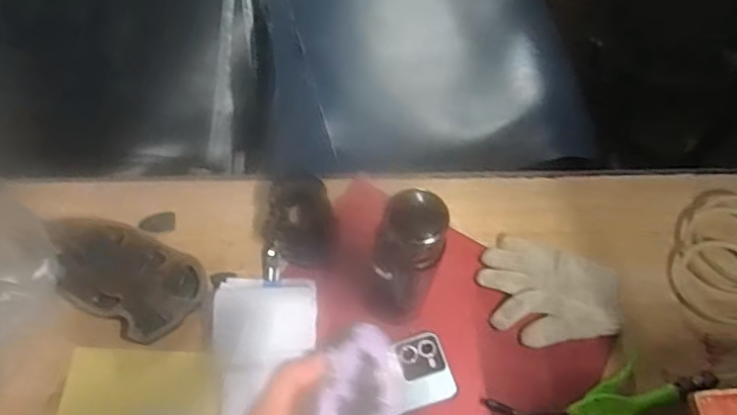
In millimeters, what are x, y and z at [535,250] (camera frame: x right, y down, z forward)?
(224, 58, 809)

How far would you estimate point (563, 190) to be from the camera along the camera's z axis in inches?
34.47

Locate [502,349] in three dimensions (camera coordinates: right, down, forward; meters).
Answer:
(0.165, 0.175, 0.746)

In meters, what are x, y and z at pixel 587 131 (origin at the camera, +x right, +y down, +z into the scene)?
(0.466, -0.161, 1.287)

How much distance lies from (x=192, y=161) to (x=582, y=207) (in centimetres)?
80.1

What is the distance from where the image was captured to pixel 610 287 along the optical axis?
0.78m

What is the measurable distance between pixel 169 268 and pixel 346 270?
0.726ft

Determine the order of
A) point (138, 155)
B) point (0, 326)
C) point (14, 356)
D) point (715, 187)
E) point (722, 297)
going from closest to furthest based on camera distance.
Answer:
point (0, 326), point (14, 356), point (722, 297), point (715, 187), point (138, 155)

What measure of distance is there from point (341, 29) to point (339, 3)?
0.08 m

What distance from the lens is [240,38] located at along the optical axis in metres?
1.40

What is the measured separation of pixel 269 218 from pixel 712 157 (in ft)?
2.91

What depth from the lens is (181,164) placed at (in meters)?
1.27

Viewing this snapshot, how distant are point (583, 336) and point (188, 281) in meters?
0.50

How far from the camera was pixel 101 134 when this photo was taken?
1.31 meters

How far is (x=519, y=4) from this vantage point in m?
1.39

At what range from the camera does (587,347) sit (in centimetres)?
76.2

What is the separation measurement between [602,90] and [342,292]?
105.6cm

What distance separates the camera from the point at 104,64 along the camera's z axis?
1.31 metres

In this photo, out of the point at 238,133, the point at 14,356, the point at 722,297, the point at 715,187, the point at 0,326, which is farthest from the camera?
the point at 238,133

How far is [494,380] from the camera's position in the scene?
726mm

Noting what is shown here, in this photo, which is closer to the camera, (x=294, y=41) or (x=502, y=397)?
(x=502, y=397)

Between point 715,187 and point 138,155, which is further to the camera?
point 138,155
